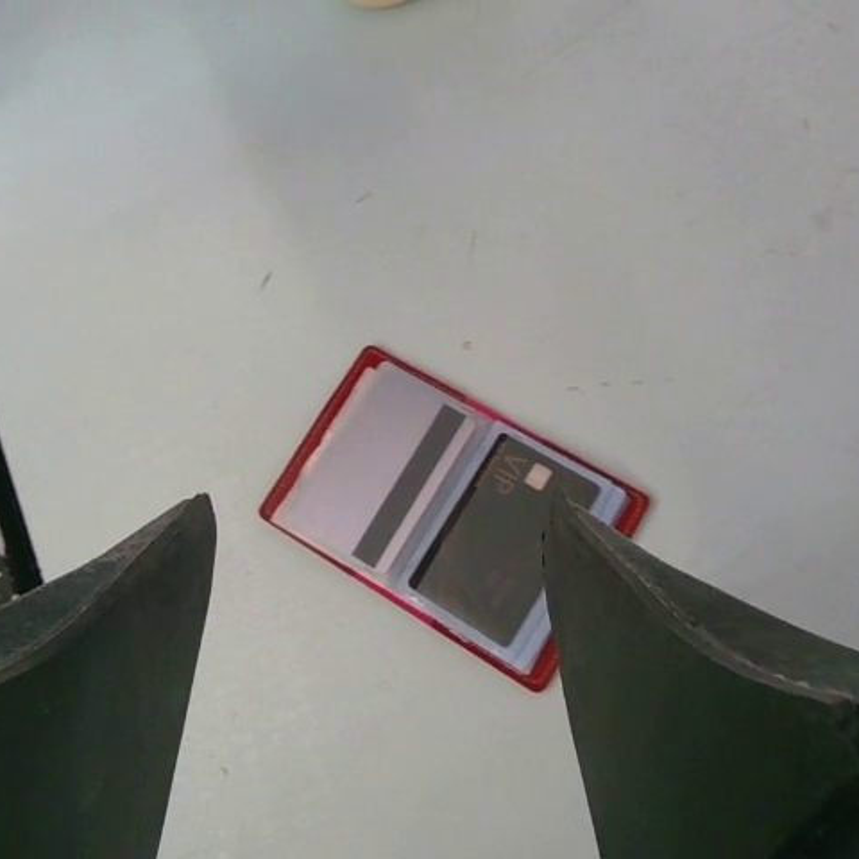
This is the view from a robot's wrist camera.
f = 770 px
find the forward offset of the card holder located at column 319, row 430 from the fingertips along the gripper's pointing direction
Measure in cm. Use a full sentence.
The fingertips would draw even with the card holder located at column 319, row 430 after a forward move of 16.0 centimeters.

Where does the card holder located at column 319, row 430 sit laterally compared with the fingertips (cm)? Use a full sentence.
The left/right displacement of the card holder located at column 319, row 430 relative to the tool tip is 3.0 centimeters left.

